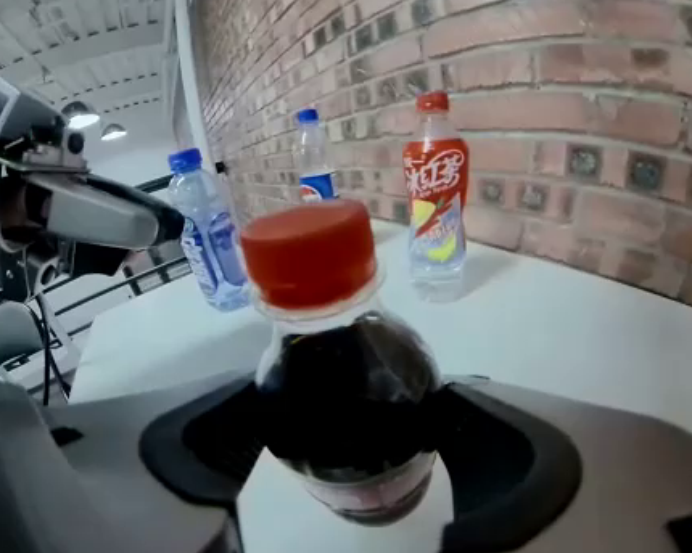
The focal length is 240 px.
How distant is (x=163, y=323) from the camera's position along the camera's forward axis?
31.8 cm

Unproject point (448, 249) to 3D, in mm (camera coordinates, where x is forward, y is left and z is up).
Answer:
(237, -105, 26)

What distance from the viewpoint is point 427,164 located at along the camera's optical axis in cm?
19.5

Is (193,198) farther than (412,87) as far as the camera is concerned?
No

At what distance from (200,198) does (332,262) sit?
26.9 centimetres

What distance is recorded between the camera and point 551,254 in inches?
11.58

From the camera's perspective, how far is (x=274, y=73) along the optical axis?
24.83 inches

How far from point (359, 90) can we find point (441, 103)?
0.350 meters

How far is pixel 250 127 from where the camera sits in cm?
94.9

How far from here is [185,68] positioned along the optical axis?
1007mm

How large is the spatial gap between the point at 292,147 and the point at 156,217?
2.365 feet

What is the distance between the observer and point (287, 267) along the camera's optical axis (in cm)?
6.1

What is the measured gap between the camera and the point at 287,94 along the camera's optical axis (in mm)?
627

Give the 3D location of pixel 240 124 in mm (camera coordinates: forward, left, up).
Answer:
(1032, 539, 757)

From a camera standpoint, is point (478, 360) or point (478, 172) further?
point (478, 172)

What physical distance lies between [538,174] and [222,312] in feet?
1.584

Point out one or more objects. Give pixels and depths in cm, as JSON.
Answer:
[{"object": "dark cola bottle", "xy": [341, 386], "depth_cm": 7.9}]

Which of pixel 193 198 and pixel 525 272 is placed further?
pixel 525 272
